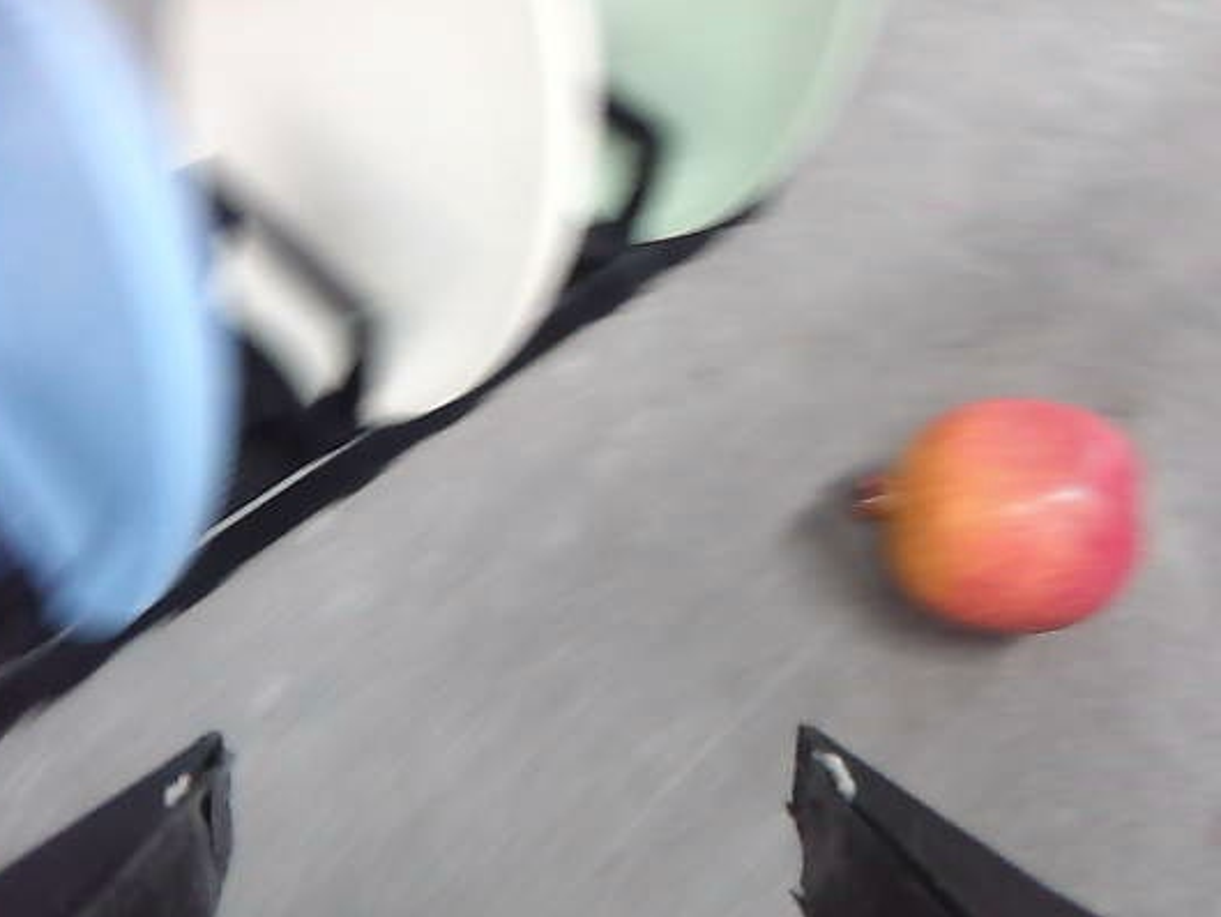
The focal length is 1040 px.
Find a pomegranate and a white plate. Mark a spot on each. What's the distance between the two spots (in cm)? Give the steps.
Pomegranate: at (1007, 508), depth ~ 32.8 cm
White plate: at (404, 104), depth ~ 35.8 cm
Gap in the image plane ~ 23.6 cm
Depth gap = 35.8 - 32.8 = 3.0 cm
Total distance = sqrt(gap in the image plane**2 + depth gap**2) = sqrt(23.6**2 + 3.0**2) = 23.8 cm
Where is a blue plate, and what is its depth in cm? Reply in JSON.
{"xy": [47, 335], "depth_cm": 33.3}
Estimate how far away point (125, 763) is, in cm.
34.5
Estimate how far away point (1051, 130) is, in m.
0.548
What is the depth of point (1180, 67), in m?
0.583
